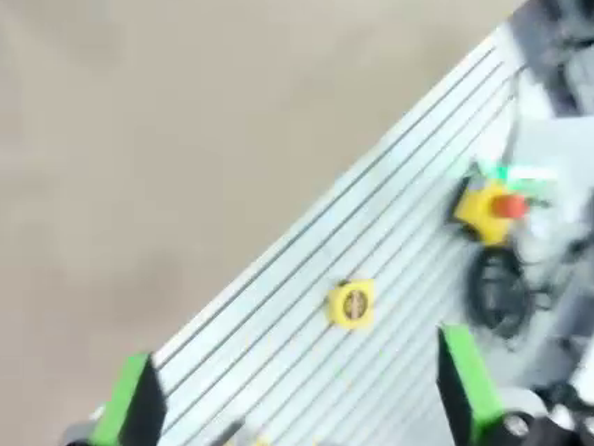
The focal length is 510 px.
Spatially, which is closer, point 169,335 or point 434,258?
point 169,335

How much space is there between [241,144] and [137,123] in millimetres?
89

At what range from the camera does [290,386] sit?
60.8cm

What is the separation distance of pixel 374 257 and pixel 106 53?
0.440 m

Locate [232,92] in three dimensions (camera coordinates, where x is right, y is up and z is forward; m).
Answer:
(-0.053, 0.106, 0.404)

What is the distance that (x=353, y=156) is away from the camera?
47.2cm

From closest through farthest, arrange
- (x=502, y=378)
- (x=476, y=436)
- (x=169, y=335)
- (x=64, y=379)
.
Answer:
(x=476, y=436)
(x=64, y=379)
(x=169, y=335)
(x=502, y=378)

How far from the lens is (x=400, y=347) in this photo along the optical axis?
70.7 cm

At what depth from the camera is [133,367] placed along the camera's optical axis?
5.10 inches

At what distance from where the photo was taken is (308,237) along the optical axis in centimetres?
61.3

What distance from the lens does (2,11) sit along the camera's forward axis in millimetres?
302

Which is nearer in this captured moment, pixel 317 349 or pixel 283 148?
pixel 283 148

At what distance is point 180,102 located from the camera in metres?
0.381

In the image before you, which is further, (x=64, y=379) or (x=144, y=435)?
(x=64, y=379)

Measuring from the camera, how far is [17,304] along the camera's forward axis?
320mm

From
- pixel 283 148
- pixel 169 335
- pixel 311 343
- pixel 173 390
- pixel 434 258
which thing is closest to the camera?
pixel 169 335

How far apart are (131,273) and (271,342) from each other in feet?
0.869

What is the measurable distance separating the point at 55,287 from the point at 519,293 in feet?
2.363

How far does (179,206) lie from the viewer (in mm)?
384

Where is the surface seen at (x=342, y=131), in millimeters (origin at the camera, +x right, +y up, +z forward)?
(42, 84, 464)

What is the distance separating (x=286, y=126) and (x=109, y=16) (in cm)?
17.5

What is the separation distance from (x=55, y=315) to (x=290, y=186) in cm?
22.2

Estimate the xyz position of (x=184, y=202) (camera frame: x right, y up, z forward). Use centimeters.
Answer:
(-8.7, 1.5, 38.7)
